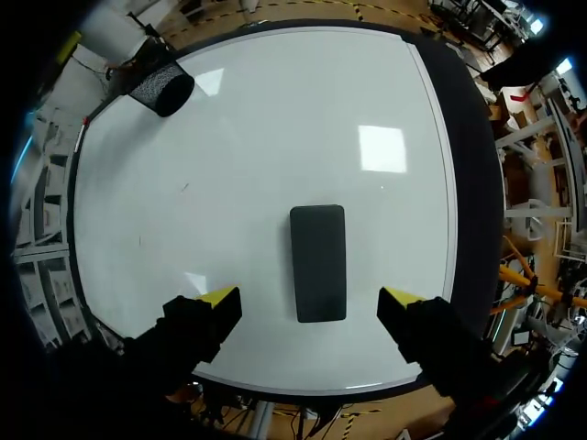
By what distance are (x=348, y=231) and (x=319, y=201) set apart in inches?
1.75

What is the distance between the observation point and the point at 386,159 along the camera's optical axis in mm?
196

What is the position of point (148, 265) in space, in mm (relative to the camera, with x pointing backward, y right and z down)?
(-218, -242, 68)

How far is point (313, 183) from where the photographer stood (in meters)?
0.201

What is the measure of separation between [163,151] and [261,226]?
7.59 inches

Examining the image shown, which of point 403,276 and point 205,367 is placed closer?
point 403,276

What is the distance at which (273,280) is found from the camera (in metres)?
0.206

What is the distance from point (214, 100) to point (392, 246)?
11.63 inches

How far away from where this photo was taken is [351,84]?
0.197m

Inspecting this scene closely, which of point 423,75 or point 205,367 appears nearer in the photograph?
point 423,75

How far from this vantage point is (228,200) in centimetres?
20.7

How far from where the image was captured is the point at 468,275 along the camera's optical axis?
0.630 ft

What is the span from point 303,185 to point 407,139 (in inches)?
5.47

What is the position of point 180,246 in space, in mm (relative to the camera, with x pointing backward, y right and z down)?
(-213, -164, 33)

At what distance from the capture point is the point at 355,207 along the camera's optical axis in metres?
0.199

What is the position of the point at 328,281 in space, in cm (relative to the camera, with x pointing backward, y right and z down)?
(-16.5, 2.0, 5.4)

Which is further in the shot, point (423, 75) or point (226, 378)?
point (226, 378)

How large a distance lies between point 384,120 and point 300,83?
0.377 feet

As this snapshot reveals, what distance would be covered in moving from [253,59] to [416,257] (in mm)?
350

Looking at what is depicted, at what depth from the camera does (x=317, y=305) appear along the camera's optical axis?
16.6cm

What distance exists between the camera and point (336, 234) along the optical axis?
0.540 ft
